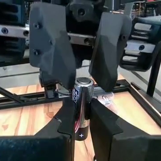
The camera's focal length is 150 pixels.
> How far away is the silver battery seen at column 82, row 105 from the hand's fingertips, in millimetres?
8 millimetres
